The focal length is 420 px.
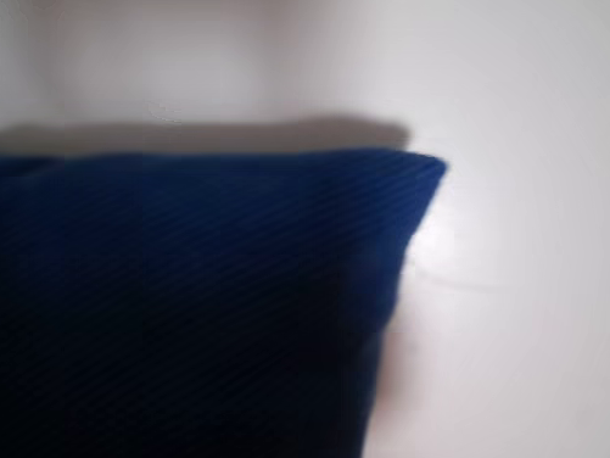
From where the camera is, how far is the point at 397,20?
0.117m

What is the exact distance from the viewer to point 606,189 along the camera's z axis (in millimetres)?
133

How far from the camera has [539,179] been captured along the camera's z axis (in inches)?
5.17

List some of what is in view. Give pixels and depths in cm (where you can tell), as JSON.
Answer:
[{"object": "bag", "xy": [141, 333]}, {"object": "table", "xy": [542, 127], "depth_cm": 12.7}]

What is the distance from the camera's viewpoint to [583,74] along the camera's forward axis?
0.402 ft

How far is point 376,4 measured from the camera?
4.56 inches

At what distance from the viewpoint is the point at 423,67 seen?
0.121 metres
